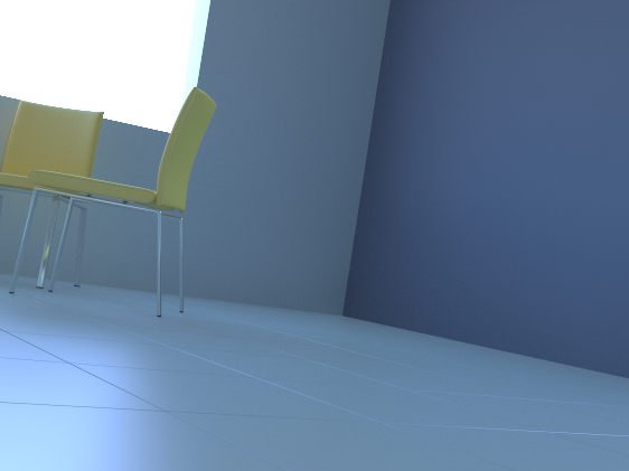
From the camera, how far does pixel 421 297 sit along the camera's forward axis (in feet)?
14.7

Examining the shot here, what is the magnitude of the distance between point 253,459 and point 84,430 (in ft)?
0.62

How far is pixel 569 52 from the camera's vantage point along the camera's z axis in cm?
392

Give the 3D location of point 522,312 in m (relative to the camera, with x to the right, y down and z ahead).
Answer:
(0.82, 0.31, 3.93)

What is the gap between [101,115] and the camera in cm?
391

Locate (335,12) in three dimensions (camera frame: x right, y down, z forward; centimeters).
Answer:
(10, -109, 484)

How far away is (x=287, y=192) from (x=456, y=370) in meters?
2.23

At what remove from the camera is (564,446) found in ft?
5.00

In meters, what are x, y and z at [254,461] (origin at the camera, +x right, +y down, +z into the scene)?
(-0.06, 0.24, 1.06)

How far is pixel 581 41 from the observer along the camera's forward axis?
3877mm

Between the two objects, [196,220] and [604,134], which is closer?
[604,134]

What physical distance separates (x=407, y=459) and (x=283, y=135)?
142 inches

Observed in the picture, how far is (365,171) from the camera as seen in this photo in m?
4.98

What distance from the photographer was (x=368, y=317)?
4.78 meters

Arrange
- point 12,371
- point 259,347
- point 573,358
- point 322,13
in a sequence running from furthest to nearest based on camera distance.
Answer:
point 322,13 > point 573,358 > point 259,347 > point 12,371

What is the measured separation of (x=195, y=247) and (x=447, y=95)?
52.8 inches

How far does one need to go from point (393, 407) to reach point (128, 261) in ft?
9.28

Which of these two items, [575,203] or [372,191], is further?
[372,191]

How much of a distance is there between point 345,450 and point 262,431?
0.37ft

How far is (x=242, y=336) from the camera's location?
2721 mm

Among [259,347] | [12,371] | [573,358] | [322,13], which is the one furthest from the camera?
[322,13]

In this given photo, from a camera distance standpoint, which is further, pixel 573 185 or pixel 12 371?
pixel 573 185

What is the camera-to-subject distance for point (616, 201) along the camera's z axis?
361 cm
